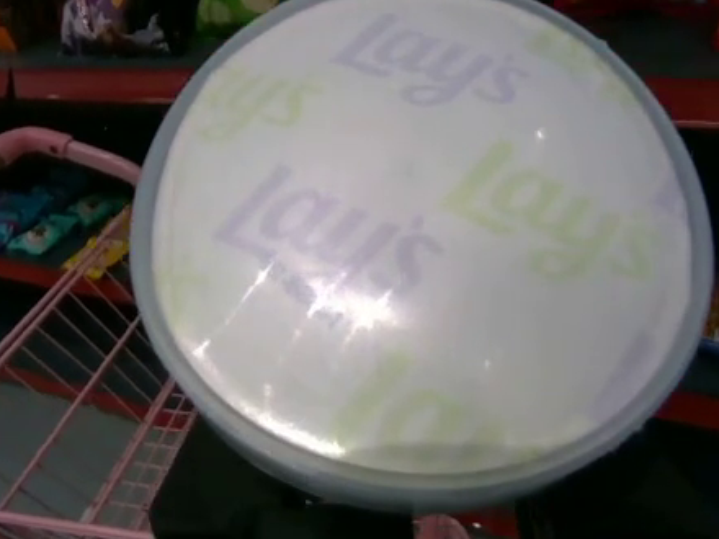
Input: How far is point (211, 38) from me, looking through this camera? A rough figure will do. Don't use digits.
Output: seventy-one centimetres
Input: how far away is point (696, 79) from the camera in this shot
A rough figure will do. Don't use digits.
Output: forty-six centimetres
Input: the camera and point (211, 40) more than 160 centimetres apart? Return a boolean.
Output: false
